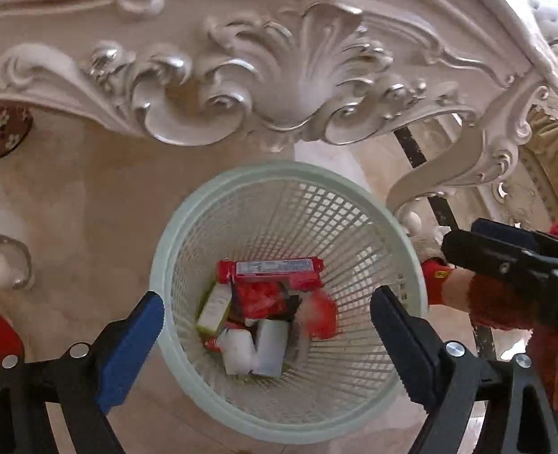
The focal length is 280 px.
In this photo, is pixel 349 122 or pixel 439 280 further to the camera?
pixel 439 280

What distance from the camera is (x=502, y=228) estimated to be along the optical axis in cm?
16.5

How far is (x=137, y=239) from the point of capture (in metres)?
0.413

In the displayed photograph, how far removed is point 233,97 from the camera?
15.2 cm

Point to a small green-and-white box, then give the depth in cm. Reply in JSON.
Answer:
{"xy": [215, 310], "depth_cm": 34.3}

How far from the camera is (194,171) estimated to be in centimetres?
49.9

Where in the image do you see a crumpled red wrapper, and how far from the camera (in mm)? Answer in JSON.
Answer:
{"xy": [323, 314], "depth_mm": 343}

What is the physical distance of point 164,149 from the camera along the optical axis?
0.500m

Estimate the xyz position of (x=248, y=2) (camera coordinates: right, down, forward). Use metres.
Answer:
(-0.013, -0.109, 0.101)

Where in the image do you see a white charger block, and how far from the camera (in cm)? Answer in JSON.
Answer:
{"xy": [271, 344], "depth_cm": 33.1}

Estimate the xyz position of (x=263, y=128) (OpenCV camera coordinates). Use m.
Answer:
(-0.010, -0.070, 0.188)

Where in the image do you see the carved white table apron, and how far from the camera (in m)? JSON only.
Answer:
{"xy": [267, 77], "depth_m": 0.148}

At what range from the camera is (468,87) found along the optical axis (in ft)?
0.721

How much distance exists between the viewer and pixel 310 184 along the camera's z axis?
0.282 m

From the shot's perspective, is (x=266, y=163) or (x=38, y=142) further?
(x=38, y=142)

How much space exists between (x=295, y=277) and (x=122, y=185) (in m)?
0.348

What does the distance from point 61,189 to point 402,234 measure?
55.5cm

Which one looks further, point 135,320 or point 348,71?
point 348,71

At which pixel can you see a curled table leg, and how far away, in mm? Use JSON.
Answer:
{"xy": [470, 163], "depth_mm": 340}

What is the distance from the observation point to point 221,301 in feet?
1.150

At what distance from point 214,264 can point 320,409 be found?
0.732 feet

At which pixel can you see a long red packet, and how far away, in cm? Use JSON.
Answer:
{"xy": [271, 273], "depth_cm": 35.1}

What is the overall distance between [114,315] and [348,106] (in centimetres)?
40.7
